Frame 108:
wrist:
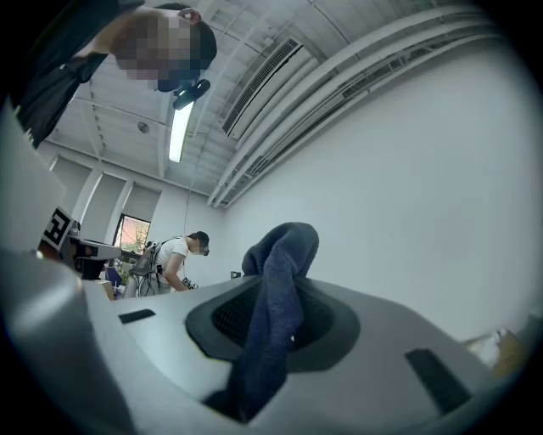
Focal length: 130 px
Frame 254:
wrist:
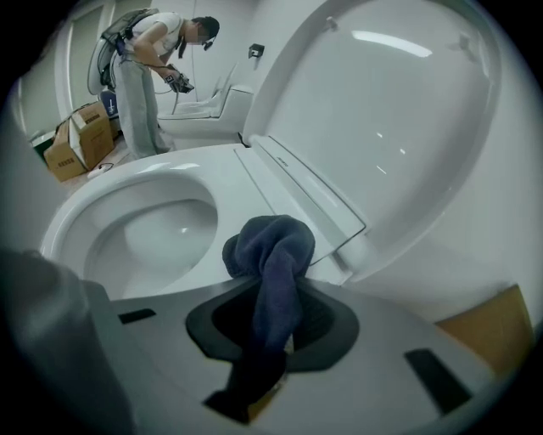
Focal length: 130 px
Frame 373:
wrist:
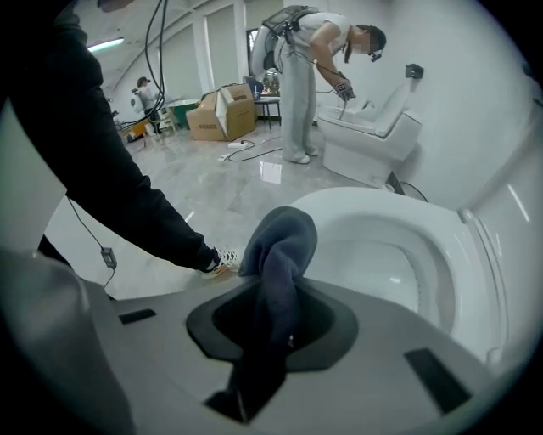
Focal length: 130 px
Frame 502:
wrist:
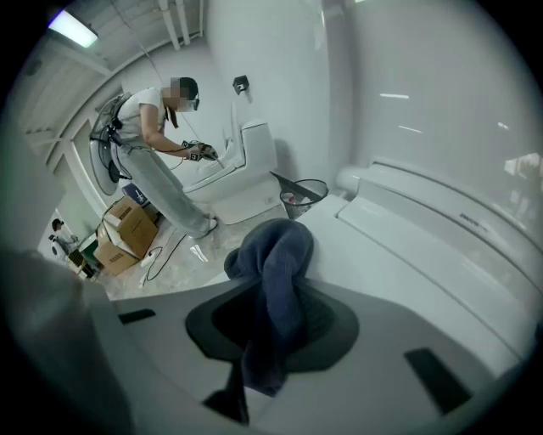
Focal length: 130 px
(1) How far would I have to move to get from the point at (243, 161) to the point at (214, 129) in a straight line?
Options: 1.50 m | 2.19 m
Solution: 1.50 m
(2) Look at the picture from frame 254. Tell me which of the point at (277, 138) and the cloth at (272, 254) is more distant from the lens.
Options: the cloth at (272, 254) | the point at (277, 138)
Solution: the point at (277, 138)
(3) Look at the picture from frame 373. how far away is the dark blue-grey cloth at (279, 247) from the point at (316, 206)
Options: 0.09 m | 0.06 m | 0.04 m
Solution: 0.09 m
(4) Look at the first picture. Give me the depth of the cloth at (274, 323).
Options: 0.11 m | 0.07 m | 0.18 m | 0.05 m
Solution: 0.07 m
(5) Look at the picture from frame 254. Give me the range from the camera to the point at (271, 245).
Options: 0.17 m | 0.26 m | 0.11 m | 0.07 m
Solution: 0.11 m
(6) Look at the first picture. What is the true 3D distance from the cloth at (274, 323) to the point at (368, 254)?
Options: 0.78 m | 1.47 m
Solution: 0.78 m
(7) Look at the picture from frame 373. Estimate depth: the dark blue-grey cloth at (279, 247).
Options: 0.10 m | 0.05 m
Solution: 0.10 m
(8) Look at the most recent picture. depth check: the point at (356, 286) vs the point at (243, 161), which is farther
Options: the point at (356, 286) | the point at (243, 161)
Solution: the point at (243, 161)
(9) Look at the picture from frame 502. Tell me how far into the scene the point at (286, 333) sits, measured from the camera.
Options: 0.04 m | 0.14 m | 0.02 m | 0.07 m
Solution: 0.07 m
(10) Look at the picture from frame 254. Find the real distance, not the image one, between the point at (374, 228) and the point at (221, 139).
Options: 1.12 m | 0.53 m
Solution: 1.12 m
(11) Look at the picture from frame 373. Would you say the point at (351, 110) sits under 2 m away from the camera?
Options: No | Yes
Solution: Yes
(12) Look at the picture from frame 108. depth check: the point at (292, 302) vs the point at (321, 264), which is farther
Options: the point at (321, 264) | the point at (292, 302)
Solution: the point at (321, 264)
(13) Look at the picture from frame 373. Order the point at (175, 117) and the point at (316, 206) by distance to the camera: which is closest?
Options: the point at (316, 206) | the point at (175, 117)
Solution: the point at (316, 206)
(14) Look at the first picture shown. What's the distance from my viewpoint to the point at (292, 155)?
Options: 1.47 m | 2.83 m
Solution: 1.47 m
